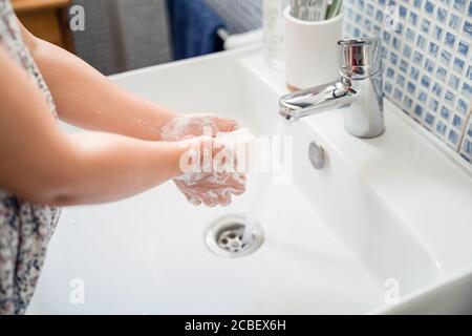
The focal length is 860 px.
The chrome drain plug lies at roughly 117.0 centimeters from the camera.
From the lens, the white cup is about 114.7 centimeters away.
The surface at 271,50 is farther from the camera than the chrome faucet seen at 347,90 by 20.5 centimeters.
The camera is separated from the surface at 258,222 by 117.8 centimeters.
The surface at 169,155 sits 86.3 centimeters from the camera.
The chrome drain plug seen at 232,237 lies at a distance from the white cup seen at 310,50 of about 27.2 centimeters.
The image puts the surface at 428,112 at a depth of 109.5 centimeters.
